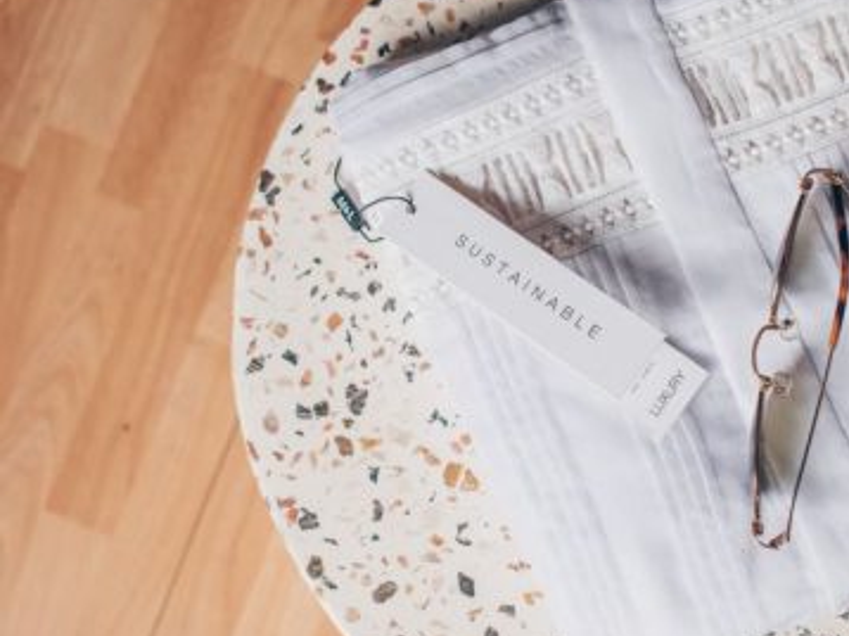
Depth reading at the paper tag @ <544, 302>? 57.7 centimeters
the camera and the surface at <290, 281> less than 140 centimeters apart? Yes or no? yes
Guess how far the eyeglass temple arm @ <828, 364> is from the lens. 57.8 centimeters
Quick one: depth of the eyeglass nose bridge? 57.6 centimeters
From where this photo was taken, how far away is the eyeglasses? 57.7 centimeters
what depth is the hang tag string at 60.8 centimeters
